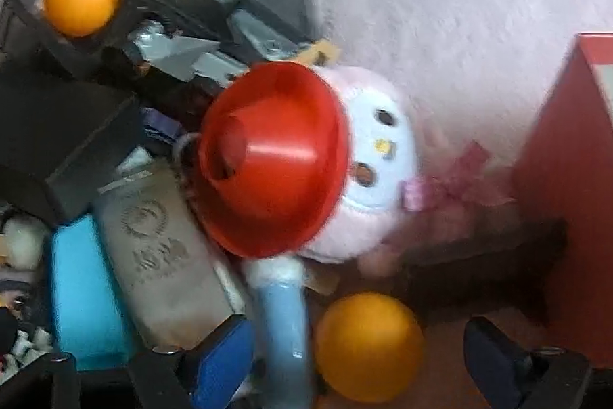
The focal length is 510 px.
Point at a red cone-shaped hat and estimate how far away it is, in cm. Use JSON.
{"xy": [273, 158], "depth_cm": 15.7}
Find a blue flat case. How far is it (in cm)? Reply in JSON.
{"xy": [83, 296], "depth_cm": 17.2}
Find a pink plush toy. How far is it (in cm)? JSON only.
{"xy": [374, 168], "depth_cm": 17.0}
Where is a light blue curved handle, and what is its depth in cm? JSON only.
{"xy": [283, 330], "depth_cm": 17.0}
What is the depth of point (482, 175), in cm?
20.5
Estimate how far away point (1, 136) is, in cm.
16.8
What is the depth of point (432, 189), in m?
0.18
